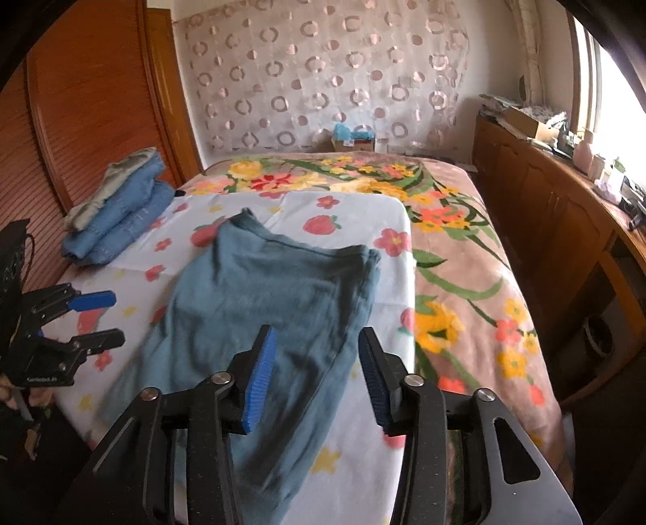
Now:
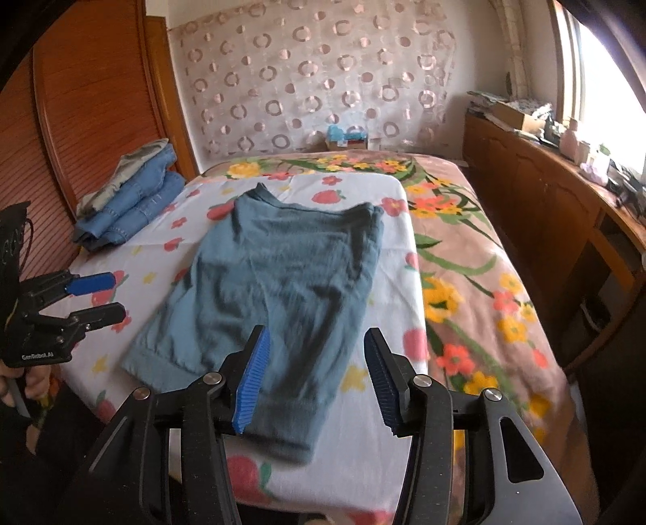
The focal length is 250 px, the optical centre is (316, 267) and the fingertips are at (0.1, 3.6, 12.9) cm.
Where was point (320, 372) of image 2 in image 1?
[286, 464]
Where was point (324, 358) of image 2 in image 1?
[291, 450]
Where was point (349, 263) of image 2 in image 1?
[334, 326]
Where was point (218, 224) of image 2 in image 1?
[199, 256]
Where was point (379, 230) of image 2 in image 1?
[373, 282]
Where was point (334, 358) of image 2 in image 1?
[303, 447]
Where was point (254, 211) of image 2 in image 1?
[237, 244]
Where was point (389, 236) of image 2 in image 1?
[384, 284]
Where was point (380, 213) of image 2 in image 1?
[376, 260]
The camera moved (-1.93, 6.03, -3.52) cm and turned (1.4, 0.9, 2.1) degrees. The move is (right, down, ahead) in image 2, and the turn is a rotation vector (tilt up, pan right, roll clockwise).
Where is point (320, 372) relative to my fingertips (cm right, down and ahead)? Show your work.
Same point in image 1: (286, 464)
Lens distortion: too large to triangulate
Depth by eye ≈ 15.4 cm
Right of the camera ≈ 0.3 cm
Down from the camera ≈ 6.9 cm
From the fingertips = (right, down, depth) - fingertips = (0.3, 6.9, 15.4) - (0.1, 3.6, 12.9) = (0.2, 3.3, 2.5) cm
Between the fingers? no
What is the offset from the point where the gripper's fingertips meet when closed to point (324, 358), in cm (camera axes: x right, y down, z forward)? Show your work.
Same point in image 1: (291, 450)
Lens distortion: too large to triangulate
Depth by eye ≈ 16.5 cm
Right of the camera ≈ 0.6 cm
Down from the camera ≈ 6.3 cm
From the fingertips = (right, down, depth) - fingertips = (0.6, 6.3, 16.5) - (0.1, 3.6, 12.9) = (0.5, 2.7, 3.6) cm
Between the fingers? no
